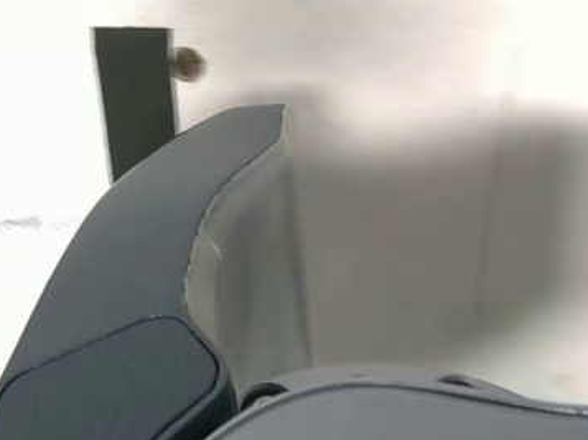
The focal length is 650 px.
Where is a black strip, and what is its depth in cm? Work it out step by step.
Location: (130, 53)
Endpoints: (103, 104), (172, 99)
Size in pixels = sqrt((172 - 103)^2 + (104 - 99)^2) = 69 px
Actual size: about 1.9 cm
Distance = focal length * actual size / size in pixels = 650 * 1.9 / 69 = 17.9 cm
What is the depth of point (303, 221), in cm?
19.2
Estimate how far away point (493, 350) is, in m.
0.216
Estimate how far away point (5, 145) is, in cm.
17.8
